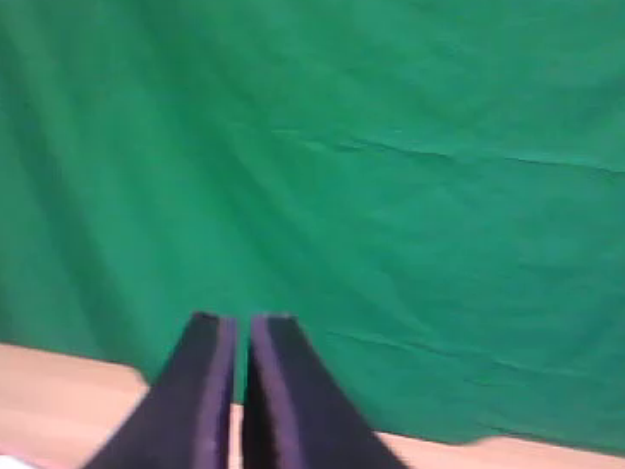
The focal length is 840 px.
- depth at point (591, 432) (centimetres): 101.9
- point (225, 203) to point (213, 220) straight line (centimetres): 3.0
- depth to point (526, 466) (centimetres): 75.8
